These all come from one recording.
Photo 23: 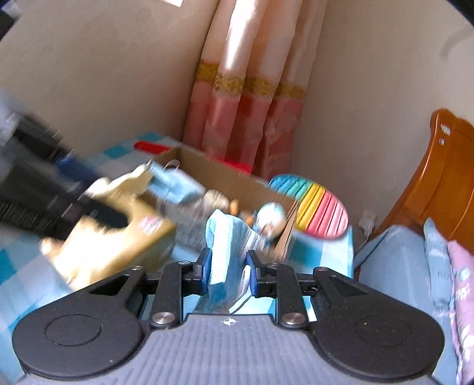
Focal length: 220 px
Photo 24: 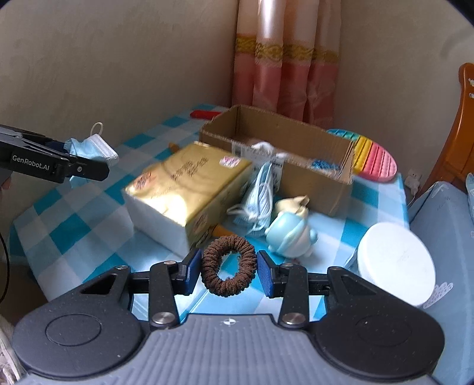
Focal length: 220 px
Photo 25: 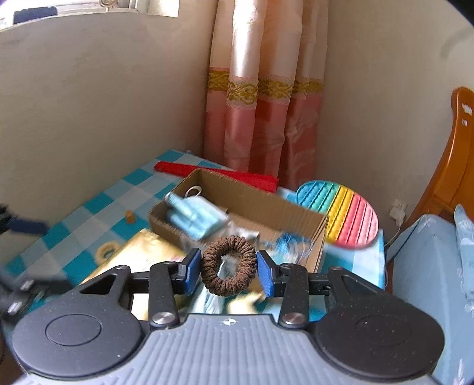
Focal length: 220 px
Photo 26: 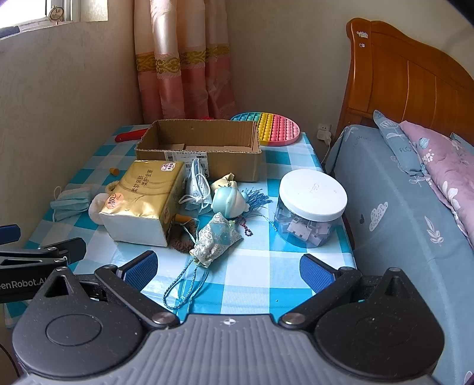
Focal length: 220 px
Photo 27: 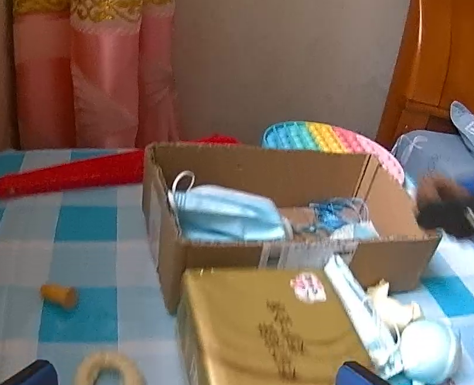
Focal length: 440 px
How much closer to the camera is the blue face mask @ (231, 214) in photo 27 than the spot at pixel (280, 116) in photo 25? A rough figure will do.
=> 26 cm
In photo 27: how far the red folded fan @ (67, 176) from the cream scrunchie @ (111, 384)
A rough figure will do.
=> approx. 24 cm
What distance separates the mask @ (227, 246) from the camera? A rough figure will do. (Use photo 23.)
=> approx. 13 cm
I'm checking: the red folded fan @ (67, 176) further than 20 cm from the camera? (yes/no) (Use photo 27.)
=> yes
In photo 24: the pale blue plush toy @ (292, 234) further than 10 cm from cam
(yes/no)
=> yes
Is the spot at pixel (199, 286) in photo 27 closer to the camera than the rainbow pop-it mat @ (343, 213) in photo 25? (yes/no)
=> yes
